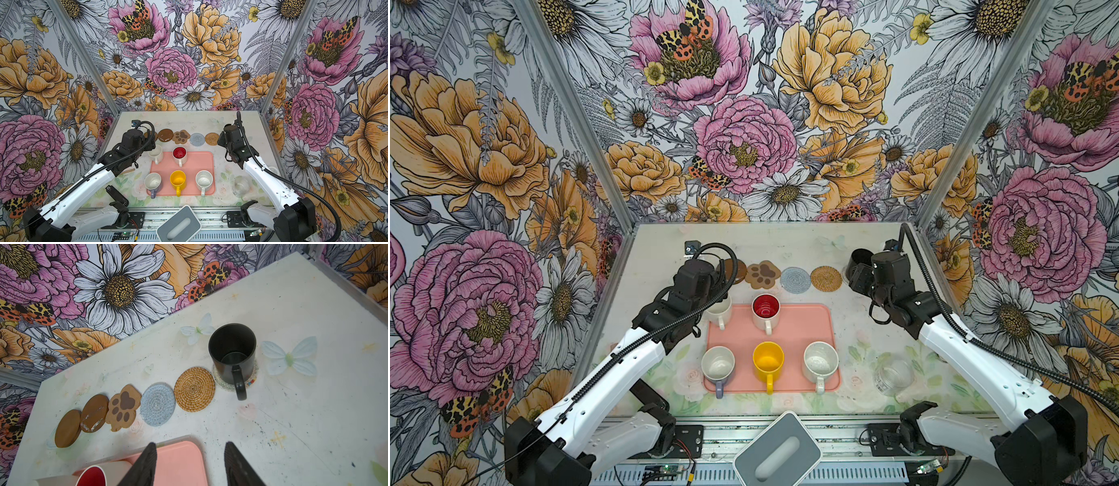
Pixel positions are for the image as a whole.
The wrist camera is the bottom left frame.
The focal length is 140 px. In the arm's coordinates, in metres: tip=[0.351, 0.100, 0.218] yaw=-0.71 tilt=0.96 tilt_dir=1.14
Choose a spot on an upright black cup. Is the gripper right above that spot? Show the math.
Upright black cup: at (232, 353)
Going straight down, the gripper lands at: (227, 443)
Offset right in the picture ≈ 0.035 m
Offset up in the picture ≈ 0.177 m
Picture right, in the arm's axes = (cos(yaw), sin(yaw)) = (cos(-0.71), sin(-0.71)) = (0.758, -0.652)
Picture up, in the arm's axes = (-sin(yaw), cos(yaw)) = (0.652, 0.758)
Move = offset right · picture right + offset up · picture up = 0.035 · (0.758, -0.652) + 0.177 · (0.652, 0.758) = (0.142, 0.111) m
New position = tip + move = (0.351, 0.100) + (0.142, 0.111) = (0.493, 0.211) m
Distance to move = √(0.142² + 0.111²) = 0.180 m
Lined up (within 0.02 m)? 0.180 ≥ 0.02, so no
